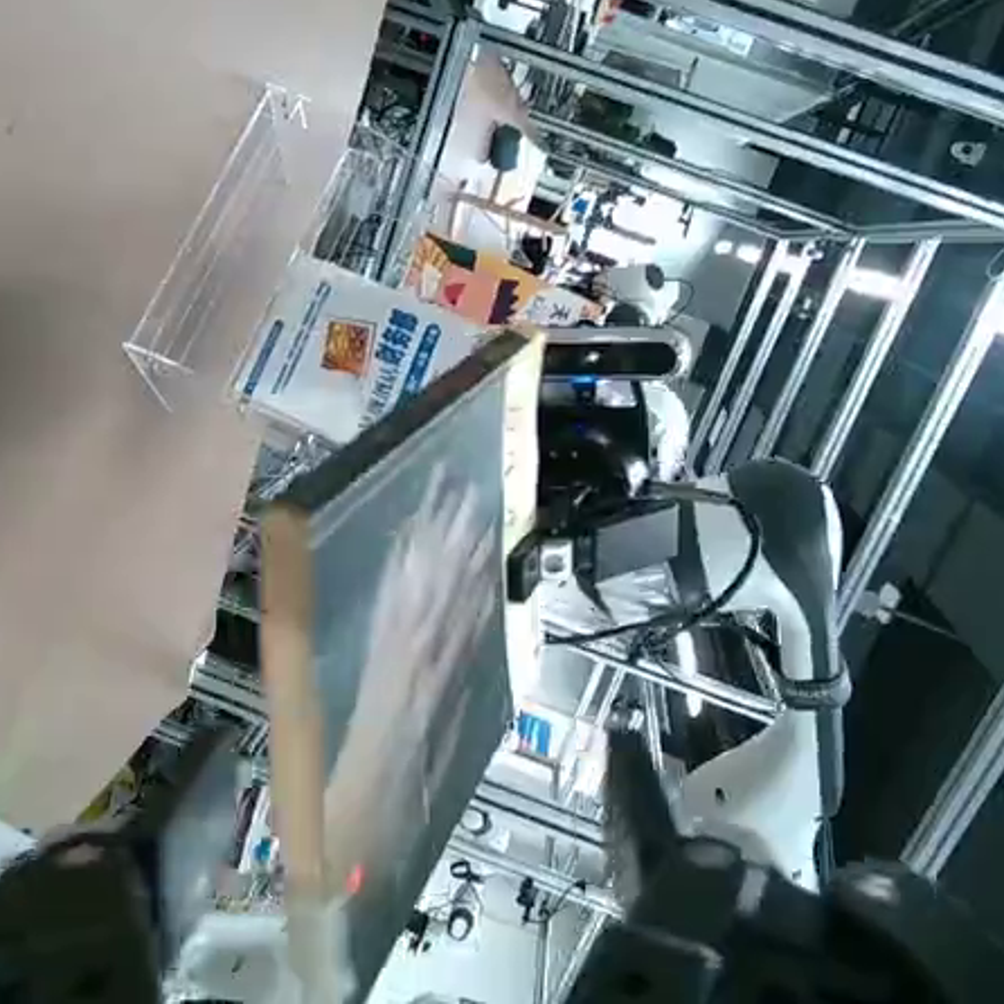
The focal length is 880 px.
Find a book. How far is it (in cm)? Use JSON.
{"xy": [390, 631], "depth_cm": 25.0}
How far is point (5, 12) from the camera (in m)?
0.501
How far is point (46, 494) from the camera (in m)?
0.741
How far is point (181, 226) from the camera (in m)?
0.804
